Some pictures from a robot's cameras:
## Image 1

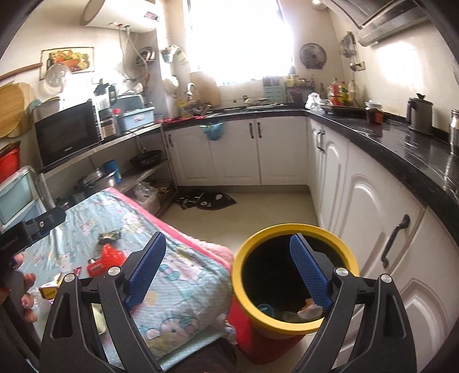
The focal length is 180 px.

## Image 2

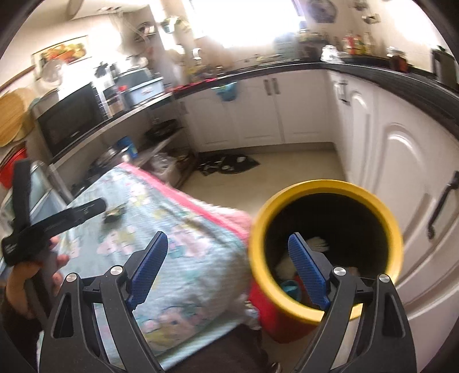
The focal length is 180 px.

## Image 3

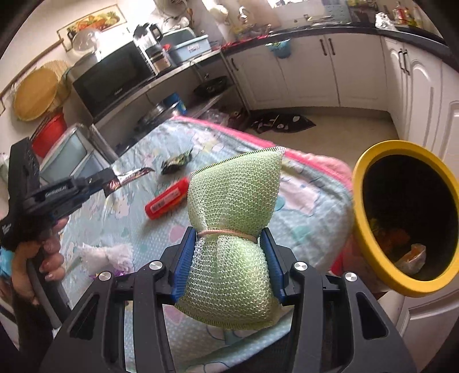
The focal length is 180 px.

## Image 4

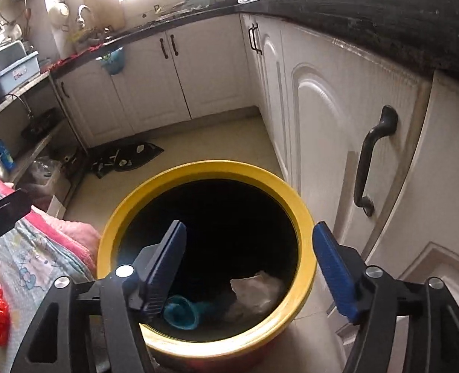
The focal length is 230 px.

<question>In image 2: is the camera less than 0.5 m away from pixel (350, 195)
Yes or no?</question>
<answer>yes</answer>
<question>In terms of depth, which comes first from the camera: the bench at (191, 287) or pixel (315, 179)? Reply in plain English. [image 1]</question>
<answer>Of the bench at (191, 287) and pixel (315, 179), the one in front from the camera's view is the bench at (191, 287).</answer>
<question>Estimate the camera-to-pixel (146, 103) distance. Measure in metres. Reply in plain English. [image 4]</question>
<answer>In camera coordinates, pixel (146, 103) has a depth of 1.32 m.</answer>
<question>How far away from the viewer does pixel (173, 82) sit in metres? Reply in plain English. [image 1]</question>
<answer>The z-distance from the camera to pixel (173, 82) is 1.63 m.</answer>
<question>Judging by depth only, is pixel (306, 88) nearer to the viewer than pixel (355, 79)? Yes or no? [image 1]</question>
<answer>no</answer>
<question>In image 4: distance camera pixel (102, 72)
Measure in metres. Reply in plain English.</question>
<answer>The range from the camera to pixel (102, 72) is 1.13 m.</answer>
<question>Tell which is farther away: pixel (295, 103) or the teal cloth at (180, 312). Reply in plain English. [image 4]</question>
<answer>Of pixel (295, 103) and the teal cloth at (180, 312), the camera is farther from pixel (295, 103).</answer>
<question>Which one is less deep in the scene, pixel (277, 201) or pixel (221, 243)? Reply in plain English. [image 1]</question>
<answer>Of pixel (277, 201) and pixel (221, 243), nearest the camera position is pixel (221, 243).</answer>
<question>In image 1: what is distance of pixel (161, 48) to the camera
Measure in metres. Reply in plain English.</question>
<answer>From the lens, pixel (161, 48) is about 1.41 m away.</answer>
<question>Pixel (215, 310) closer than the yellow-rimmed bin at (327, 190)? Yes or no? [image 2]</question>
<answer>yes</answer>
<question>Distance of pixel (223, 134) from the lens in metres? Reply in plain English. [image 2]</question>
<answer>From where the picture was taken, pixel (223, 134) is about 1.53 m away.</answer>
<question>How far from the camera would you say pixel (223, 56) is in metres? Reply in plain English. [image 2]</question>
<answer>Seen from the camera, pixel (223, 56) lies at a depth of 1.46 m.</answer>
